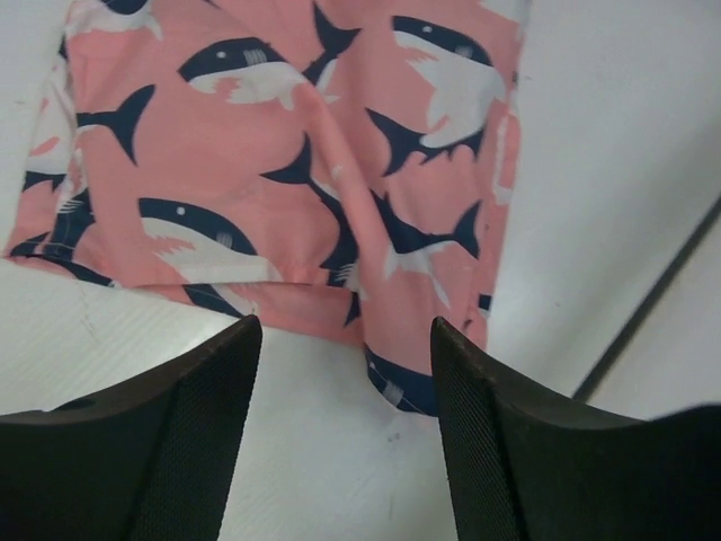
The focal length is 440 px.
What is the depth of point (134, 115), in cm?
27.4
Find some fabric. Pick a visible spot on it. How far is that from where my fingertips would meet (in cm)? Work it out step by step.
Where the fingertips would meet: at (342, 324), depth ≈ 14.9 cm
Fabric: at (299, 162), depth ≈ 28.2 cm
Forward = object depth - fingertip depth = 28.2 - 14.9 = 13.3 cm
Right of the fingertips ≈ -3.3 cm
Down from the fingertips ≈ -8.8 cm
Straight-line distance = sqrt(forward^2 + right^2 + down^2) = sqrt(13.3^2 + (-3.3)^2 + (-8.8)^2) = 16.3 cm
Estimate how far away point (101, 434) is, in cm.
6.1
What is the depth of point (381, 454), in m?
0.291
